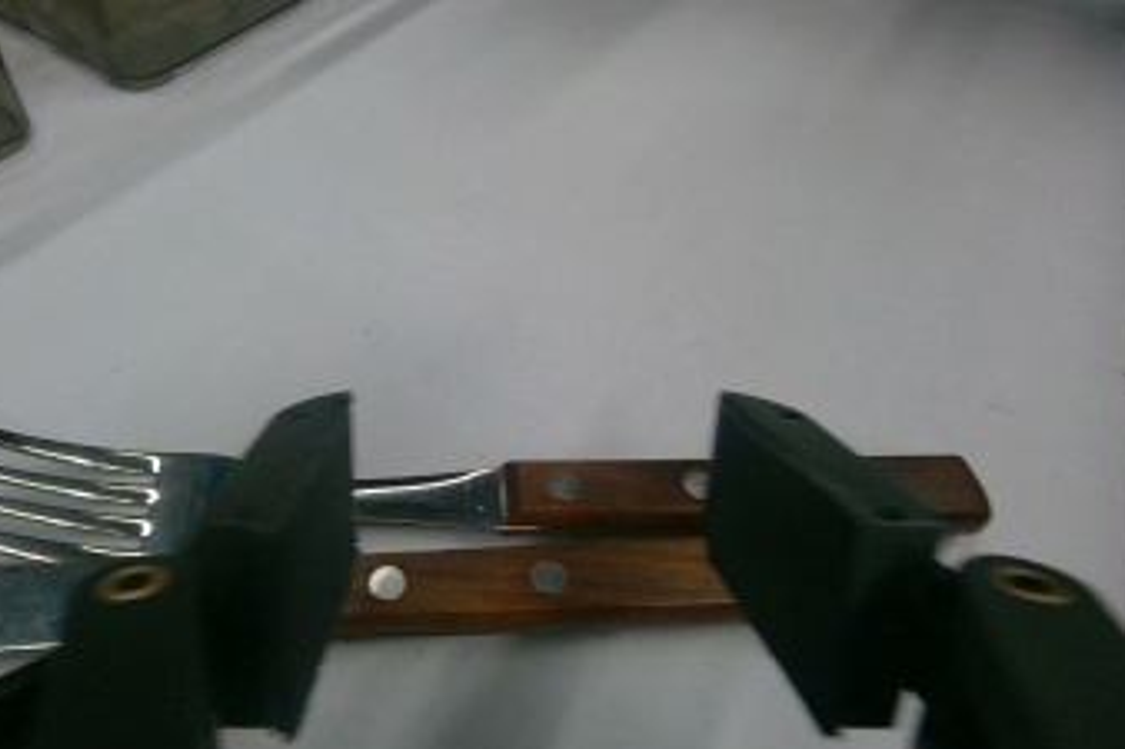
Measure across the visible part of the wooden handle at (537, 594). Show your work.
Real size ≈ 1.3 cm
Endpoints: (535, 546), (539, 626)
Size in the image = sqrt((539 - 535)^2 + (626 - 546)^2) = 80 px
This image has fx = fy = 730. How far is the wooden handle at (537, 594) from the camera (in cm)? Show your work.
Distance from the camera = focal length * real size / size in the image = 730 * 1.3 / 80 = 11.9 cm
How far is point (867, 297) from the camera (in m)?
0.19
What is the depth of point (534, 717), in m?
0.12
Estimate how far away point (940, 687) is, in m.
0.06
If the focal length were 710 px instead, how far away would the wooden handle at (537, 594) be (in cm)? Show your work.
Distance from the camera = focal length * real size / size in the image = 710 * 1.3 / 80 = 11.5 cm
